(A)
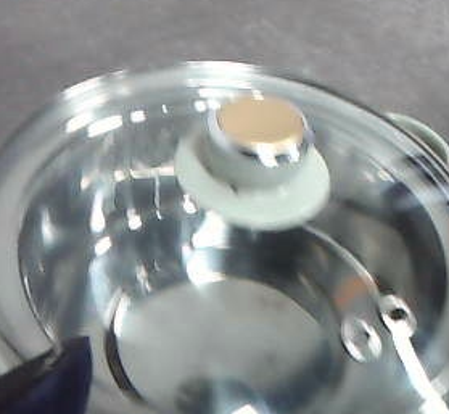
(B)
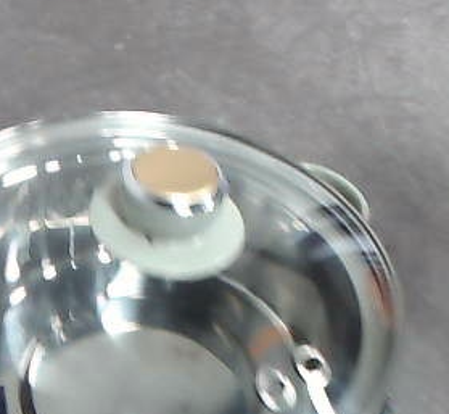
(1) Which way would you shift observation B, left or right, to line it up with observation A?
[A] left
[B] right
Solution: B
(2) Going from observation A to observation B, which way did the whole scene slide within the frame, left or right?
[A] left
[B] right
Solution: A
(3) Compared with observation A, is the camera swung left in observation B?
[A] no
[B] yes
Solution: A
